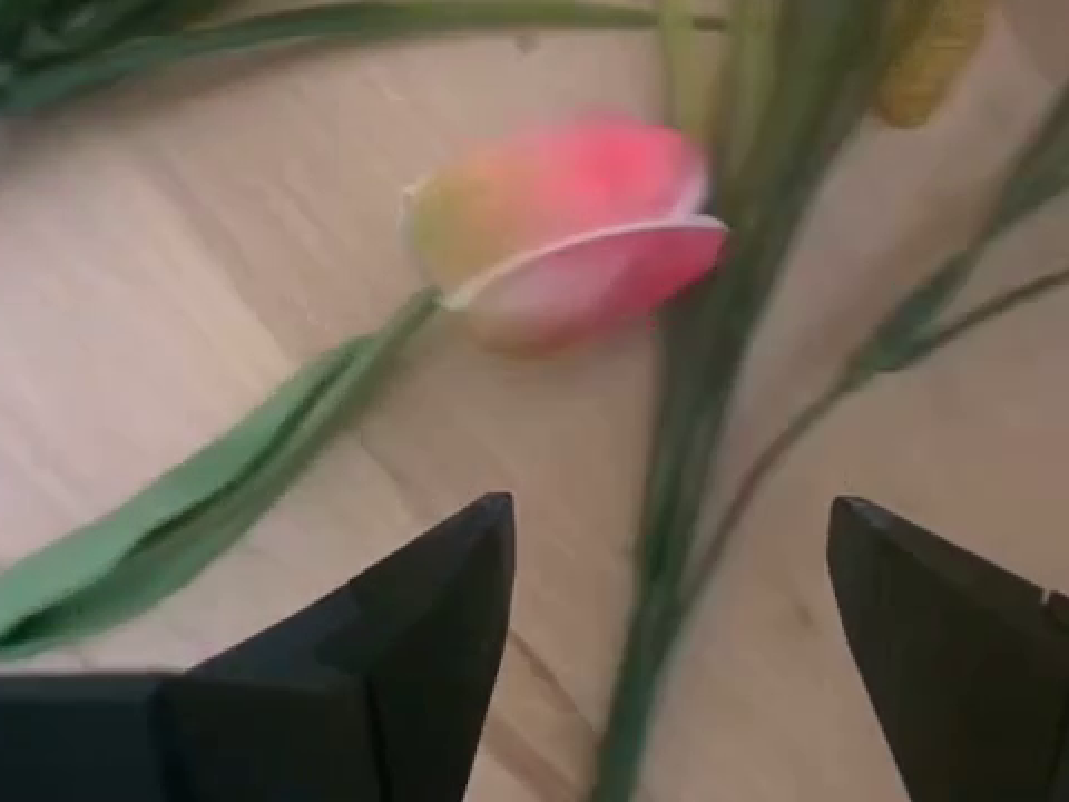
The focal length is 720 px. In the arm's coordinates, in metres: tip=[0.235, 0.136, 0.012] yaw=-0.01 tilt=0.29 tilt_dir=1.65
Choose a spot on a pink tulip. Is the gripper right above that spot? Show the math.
Pink tulip: at (564, 223)
Where the gripper would land: (667, 491)
Error right in the image: about -0.015 m
Error up in the image: about 0.043 m
Image right, in the arm's axes = (cos(yaw), sin(yaw)) = (cos(-0.01), sin(-0.01)) = (1.000, -0.010)
Image up, in the arm's axes = (-sin(yaw), cos(yaw)) = (0.010, 1.000)
Move = error right * image right + error up * image up = -0.015 * (1.000, -0.010) + 0.043 * (0.010, 1.000) = (-0.015, 0.043) m
New position = tip + move = (0.235, 0.136) + (-0.015, 0.043) = (0.220, 0.179) m
Length of the move = sqrt((-0.015)^2 + 0.043^2) = 0.046 m
Lined up (within 0.02 m)? 0.046 >= 0.02, so no
